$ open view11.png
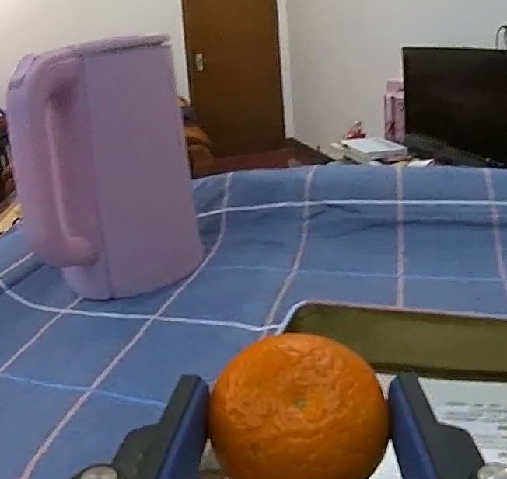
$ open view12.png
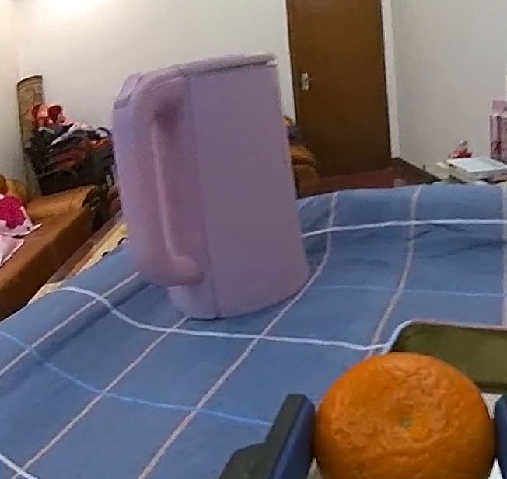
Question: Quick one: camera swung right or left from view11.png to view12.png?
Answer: Left

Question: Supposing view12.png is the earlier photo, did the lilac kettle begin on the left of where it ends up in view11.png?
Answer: No

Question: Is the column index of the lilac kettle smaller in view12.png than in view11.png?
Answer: No

